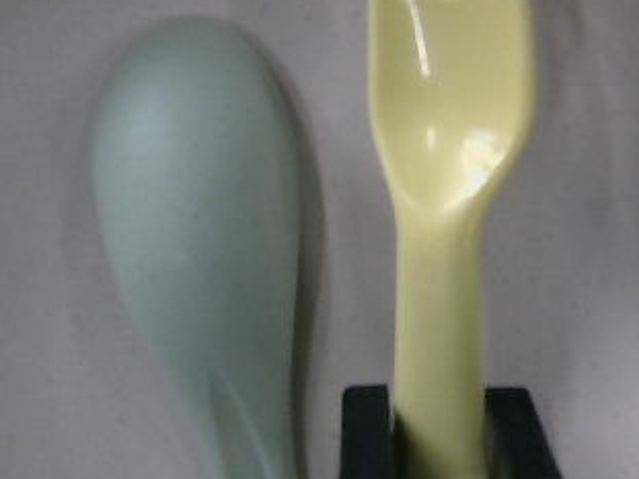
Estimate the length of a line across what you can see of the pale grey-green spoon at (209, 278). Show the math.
Physical span: about 3.2 cm
Edges: (114, 278), (301, 278)
Apparent span = 301 - 114 = 187 px
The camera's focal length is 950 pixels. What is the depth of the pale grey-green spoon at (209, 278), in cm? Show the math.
Distance = focal length * physical span / apparent span = 950 * 3.2 / 187 = 16.3 cm
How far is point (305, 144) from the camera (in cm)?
16.9
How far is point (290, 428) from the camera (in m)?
0.17
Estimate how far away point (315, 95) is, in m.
0.17
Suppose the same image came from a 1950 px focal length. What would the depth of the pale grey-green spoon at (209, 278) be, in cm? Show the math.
Distance = focal length * physical span / apparent span = 1950 * 3.2 / 187 = 33.4 cm
